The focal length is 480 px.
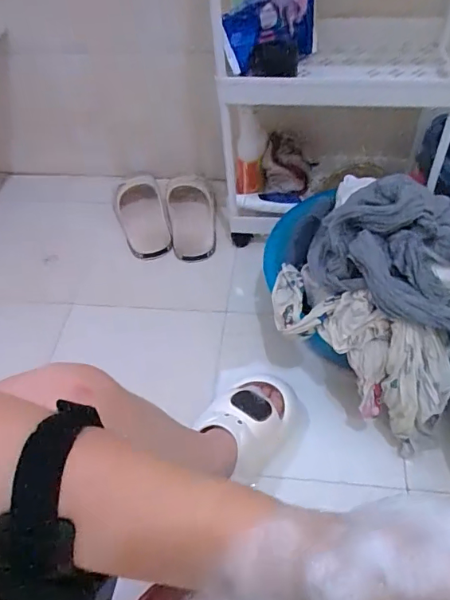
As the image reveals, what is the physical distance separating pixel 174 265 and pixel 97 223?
21.4 centimetres

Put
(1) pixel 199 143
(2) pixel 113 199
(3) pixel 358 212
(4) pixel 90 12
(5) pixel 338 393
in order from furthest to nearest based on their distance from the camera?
1. (1) pixel 199 143
2. (2) pixel 113 199
3. (4) pixel 90 12
4. (5) pixel 338 393
5. (3) pixel 358 212

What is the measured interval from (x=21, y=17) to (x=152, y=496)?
97.7 cm

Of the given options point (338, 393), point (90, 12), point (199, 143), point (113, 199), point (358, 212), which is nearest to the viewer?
point (358, 212)

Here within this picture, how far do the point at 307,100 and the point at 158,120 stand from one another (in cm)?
53.0

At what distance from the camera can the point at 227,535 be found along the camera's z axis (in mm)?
202

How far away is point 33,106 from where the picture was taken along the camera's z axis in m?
1.134

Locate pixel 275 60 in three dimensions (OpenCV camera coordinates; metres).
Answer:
(0.087, -0.403, 0.828)

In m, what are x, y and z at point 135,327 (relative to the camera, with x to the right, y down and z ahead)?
(-0.174, 0.055, 0.945)

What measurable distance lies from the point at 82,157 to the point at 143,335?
1.883 feet

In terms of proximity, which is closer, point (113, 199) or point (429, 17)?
point (429, 17)

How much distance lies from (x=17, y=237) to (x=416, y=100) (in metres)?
0.854

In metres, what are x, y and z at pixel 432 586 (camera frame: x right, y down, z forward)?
(0.069, 0.095, 0.153)

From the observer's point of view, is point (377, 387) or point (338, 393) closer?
point (377, 387)

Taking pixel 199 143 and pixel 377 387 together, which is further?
pixel 199 143

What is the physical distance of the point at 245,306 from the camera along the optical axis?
87.6 cm

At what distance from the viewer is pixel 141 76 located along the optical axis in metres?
1.035

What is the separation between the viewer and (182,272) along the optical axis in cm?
96.3

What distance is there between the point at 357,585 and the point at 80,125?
1.206 m

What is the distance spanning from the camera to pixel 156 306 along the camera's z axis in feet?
3.022

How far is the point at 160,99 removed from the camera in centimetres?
109.2

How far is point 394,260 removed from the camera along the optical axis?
612mm

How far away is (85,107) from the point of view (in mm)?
1117
